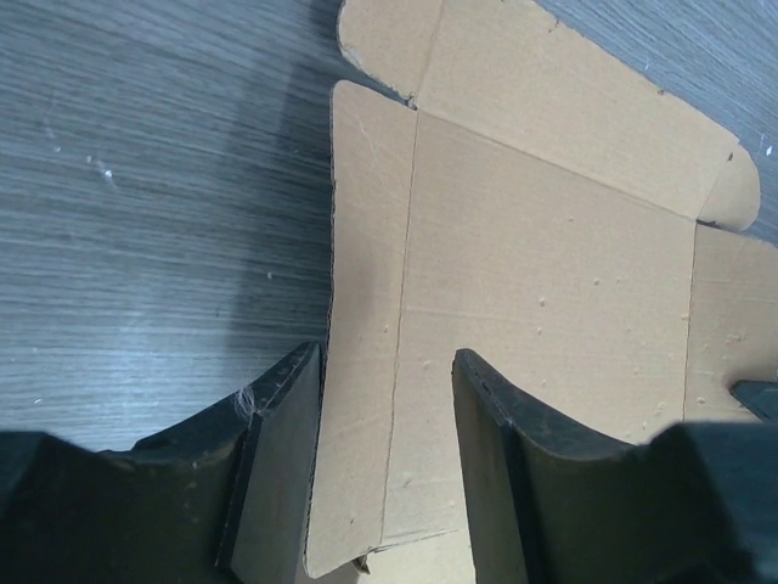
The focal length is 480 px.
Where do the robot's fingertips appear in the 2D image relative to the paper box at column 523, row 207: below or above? Below.
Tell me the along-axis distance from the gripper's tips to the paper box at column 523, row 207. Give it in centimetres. 10.3 cm forward.
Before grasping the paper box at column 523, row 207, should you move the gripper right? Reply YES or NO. YES
